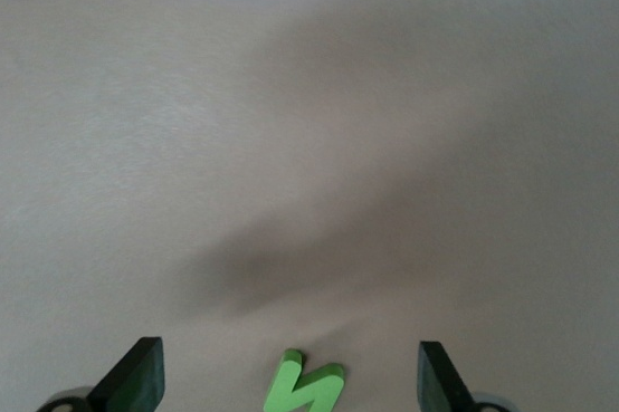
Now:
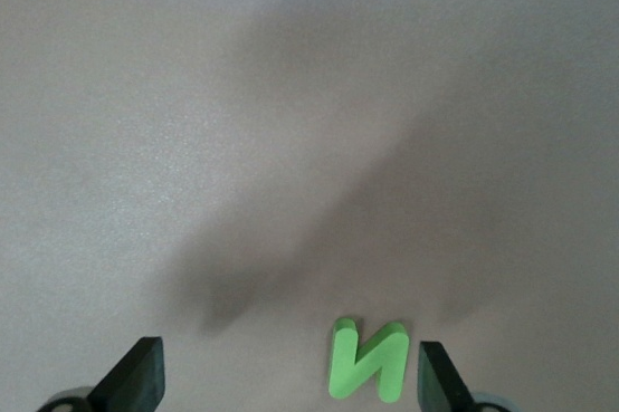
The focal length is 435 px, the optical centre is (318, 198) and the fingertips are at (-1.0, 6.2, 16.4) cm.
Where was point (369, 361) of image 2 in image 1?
[304, 393]
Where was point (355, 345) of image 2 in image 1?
[297, 376]
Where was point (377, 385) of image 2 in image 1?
out of view
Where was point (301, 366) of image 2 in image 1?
[244, 381]
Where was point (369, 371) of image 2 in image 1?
[302, 400]
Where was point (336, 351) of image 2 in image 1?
[278, 377]
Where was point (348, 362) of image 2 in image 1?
[286, 389]
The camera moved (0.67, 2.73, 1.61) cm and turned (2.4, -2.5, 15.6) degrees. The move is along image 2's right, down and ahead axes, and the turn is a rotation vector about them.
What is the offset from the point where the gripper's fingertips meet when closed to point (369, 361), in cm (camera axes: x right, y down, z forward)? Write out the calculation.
Same point in image 1: (304, 393)
Lens distortion: small
Corrected for the turn = (304, 393) rotated by (-2.4, 2.5, -15.6) degrees = (379, 409)
Disparity in y = 409 - 361 = 48 px
Pixels from centre = 409 - 198 = 211 px
Depth = (focal length × move down - pixels from centre × move ahead) / disparity = (435 × 2.73 - 211 × 1.61) / 48 = (1187.55 - 339.71) / 48 = 847.84 / 48 = 17.7 cm
Right of the camera = (x - centre x) × depth / focal length = (369 - 318) × 17.7 / 435 = 2.1 cm
Down from the camera = (y - centre y) × depth / focal length = (361 - 198) × 17.7 / 435 = 6.6 cm
Offset = (right, down, depth) - fingertips = (2.1, 6.6, 17.7) - (-1.0, 6.2, 16.4) = (3.1, 0.4, 1.3) cm
Would the fingertips close on that exact spot? maybe
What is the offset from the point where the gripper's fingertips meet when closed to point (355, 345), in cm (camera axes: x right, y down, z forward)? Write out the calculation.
Same point in image 1: (297, 376)
Lens distortion: small
Corrected for the turn = (297, 376) rotated by (-2.4, 2.5, -15.6) degrees = (368, 394)
Disparity in y = 394 - 345 = 49 px
Pixels from centre = 394 - 198 = 196 px
Depth = (focal length × move down - pixels from centre × move ahead) / disparity = (435 × 2.73 - 196 × 1.61) / 49 = (1187.55 - 315.56) / 49 = 871.99 / 49 = 17.8 cm
Right of the camera = (x - centre x) × depth / focal length = (355 - 318) × 17.8 / 435 = 1.5 cm
Down from the camera = (y - centre y) × depth / focal length = (345 - 198) × 17.8 / 435 = 6.0 cm
Offset = (right, down, depth) - fingertips = (1.5, 6.0, 17.8) - (-1.0, 6.2, 16.4) = (2.5, -0.2, 1.4) cm
Would the fingertips close on that exact spot? maybe
